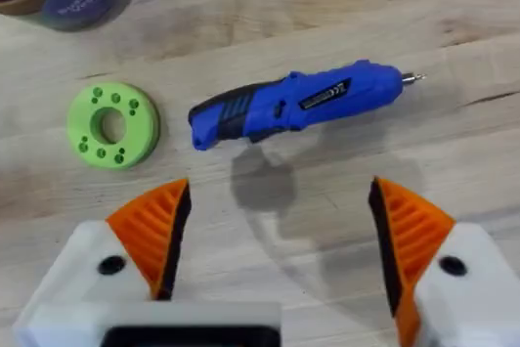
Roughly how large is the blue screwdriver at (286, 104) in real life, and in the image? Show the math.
True size ≈ 19.8 cm
Edge pixels: (192, 131), (399, 72)
Size in the image = sqrt((399 - 192)^2 + (131 - 72)^2) = 215 px
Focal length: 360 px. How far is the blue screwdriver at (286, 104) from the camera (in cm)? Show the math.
Depth = focal length * true size / size in the image = 360 * 19.8 / 215 = 33.2 cm
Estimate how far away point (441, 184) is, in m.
0.36
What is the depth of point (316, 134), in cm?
36.7
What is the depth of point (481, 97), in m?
0.35
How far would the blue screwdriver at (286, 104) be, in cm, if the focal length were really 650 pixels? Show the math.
Depth = focal length * true size / size in the image = 650 * 19.8 / 215 = 59.9 cm
